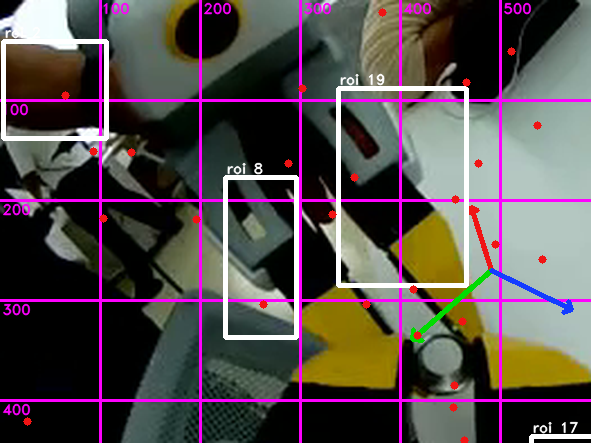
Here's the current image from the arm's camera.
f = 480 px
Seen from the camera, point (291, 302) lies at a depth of 0.155 m.
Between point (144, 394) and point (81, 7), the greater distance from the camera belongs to point (144, 394).
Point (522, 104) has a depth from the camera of 0.465 m.
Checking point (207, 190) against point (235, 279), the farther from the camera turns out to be point (235, 279).
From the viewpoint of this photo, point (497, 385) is 0.084 m away.
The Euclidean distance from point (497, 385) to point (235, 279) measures 2.452 m.
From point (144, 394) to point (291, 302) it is 0.171 m.
